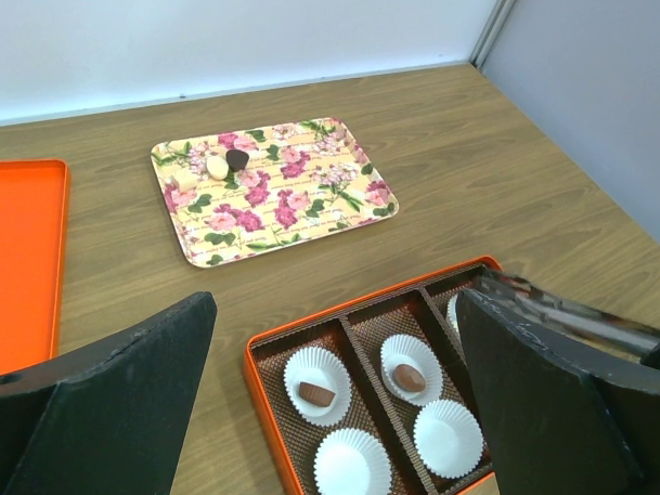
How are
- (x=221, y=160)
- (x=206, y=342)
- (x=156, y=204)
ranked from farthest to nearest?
(x=221, y=160)
(x=156, y=204)
(x=206, y=342)

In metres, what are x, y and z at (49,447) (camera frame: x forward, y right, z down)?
(0.066, -0.044, 0.031)

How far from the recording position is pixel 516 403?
100mm

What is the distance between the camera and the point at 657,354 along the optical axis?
32.6 cm

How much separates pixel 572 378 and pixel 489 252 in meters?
0.55

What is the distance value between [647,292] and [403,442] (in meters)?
0.48

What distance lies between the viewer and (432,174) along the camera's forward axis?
2.210ft

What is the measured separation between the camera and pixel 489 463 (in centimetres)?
38.6

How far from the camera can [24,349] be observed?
0.40 meters

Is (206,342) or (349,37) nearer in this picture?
(206,342)

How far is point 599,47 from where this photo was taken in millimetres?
739

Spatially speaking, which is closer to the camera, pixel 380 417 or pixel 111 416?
pixel 111 416

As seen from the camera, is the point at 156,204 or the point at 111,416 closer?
the point at 111,416

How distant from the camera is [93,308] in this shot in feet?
1.45

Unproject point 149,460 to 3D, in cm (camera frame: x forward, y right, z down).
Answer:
(10.0, -4.3, 5.0)

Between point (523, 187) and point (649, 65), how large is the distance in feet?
0.93

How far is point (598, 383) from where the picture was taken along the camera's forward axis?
69 mm

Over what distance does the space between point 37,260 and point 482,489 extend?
0.52m

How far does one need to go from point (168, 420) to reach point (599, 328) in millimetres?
385

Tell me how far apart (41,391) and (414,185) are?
0.62 meters

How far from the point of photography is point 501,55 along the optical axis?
3.000 ft

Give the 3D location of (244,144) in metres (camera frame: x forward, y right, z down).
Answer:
(0.624, -0.125, -0.151)

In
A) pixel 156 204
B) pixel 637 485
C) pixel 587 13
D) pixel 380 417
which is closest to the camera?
pixel 637 485
